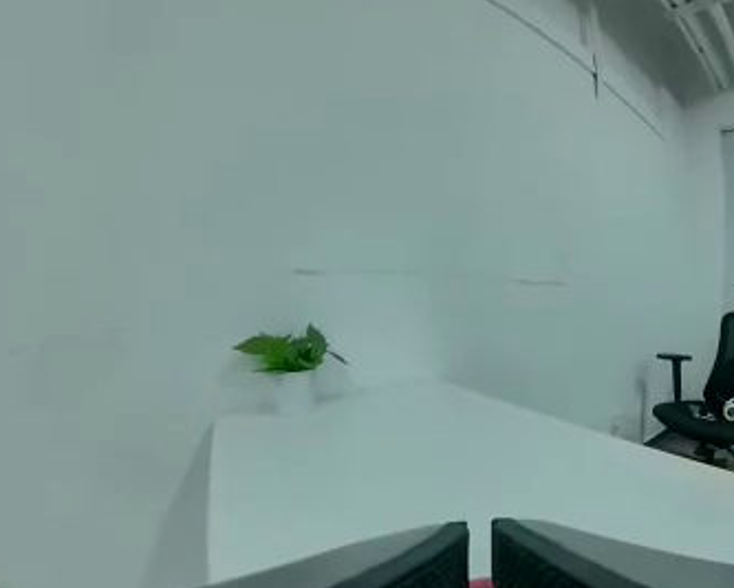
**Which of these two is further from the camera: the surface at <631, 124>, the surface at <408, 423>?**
the surface at <631, 124>

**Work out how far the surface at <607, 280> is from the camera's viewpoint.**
1.28 metres

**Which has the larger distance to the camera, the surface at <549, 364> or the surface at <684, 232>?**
the surface at <684, 232>

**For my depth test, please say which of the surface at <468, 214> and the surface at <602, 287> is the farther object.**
the surface at <602, 287>

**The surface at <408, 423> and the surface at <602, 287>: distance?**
1.22 metres

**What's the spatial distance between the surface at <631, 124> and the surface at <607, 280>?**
0.99 metres

